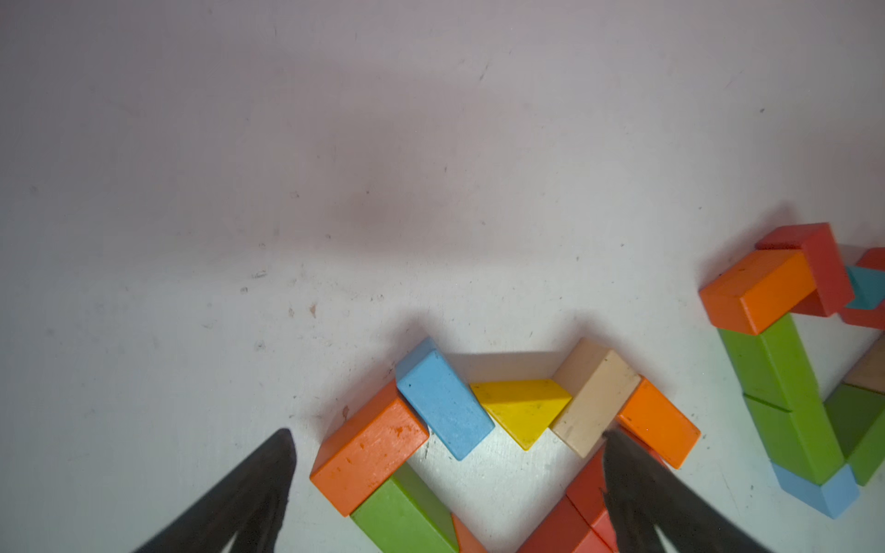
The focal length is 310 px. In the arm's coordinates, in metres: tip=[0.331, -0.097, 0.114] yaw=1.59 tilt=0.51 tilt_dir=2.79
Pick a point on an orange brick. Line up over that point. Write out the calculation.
Orange brick: pixel (379, 438)
Where the gripper would land: (416, 370)
Gap right in the picture ≈ -0.020 m
Gap up in the picture ≈ -0.034 m
Picture right, in the arm's axes = (cos(yaw), sin(yaw)) = (cos(1.59), sin(1.59)) = (-0.019, 1.000)
Picture up, in the arm's axes = (-sin(yaw), cos(yaw)) = (-1.000, -0.019)
Move = gap right × picture right + gap up × picture up = -0.020 × (-0.019, 1.000) + (-0.034) × (-1.000, -0.019) = (0.034, -0.019) m
Goal = tip + move = (0.331, -0.097) + (0.034, -0.019) = (0.365, -0.116) m
Distance to move = √(0.034² + (-0.019)²) = 0.039 m
Lined up already (within 0.02 m)? 0.039 ≥ 0.02, so no
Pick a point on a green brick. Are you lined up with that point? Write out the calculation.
Green brick: pixel (404, 519)
Where the gripper would land: (416, 370)
Gap right in the picture ≈ -0.006 m
Gap up in the picture ≈ -0.077 m
Picture right, in the arm's axes = (cos(yaw), sin(yaw)) = (cos(1.59), sin(1.59)) = (-0.019, 1.000)
Picture up, in the arm's axes = (-sin(yaw), cos(yaw)) = (-1.000, -0.019)
Move = gap right × picture right + gap up × picture up = -0.006 × (-0.019, 1.000) + (-0.077) × (-1.000, -0.019) = (0.077, -0.005) m
Goal = tip + move = (0.331, -0.097) + (0.077, -0.005) = (0.408, -0.102) m
Distance to move = √(0.077² + (-0.005)²) = 0.077 m
Lined up (within 0.02 m)? 0.077 ≥ 0.02, so no
